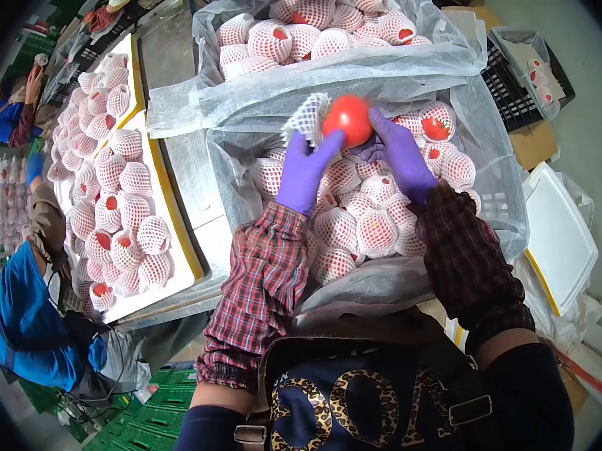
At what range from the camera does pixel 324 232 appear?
16.98 inches

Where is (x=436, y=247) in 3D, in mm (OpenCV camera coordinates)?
(169, 26, 252)

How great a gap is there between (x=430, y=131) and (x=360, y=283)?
344 millimetres

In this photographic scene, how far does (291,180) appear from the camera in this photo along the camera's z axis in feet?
0.887

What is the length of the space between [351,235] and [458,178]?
244 millimetres

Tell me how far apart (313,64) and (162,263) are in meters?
0.473

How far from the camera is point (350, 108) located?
248mm

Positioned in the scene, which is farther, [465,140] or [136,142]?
[136,142]

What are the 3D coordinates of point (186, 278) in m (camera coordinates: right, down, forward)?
(-0.243, 0.110, 0.438)

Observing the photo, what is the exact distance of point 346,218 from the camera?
428 mm

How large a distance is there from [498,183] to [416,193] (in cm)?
22.4

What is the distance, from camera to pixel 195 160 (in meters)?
0.472

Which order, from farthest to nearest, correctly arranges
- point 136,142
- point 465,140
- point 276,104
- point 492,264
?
1. point 136,142
2. point 465,140
3. point 276,104
4. point 492,264

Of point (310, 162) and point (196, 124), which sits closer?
point (310, 162)

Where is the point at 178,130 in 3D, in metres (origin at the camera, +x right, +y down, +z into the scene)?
(-0.205, -0.158, 0.323)

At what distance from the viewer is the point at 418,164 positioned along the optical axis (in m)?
0.249

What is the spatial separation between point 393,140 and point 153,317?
0.657m

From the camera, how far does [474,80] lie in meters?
0.249

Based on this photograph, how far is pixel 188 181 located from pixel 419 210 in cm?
46.6

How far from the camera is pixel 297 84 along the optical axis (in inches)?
10.41

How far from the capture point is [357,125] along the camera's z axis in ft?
0.830

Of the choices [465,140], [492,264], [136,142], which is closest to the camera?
[492,264]

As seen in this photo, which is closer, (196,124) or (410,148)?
(410,148)
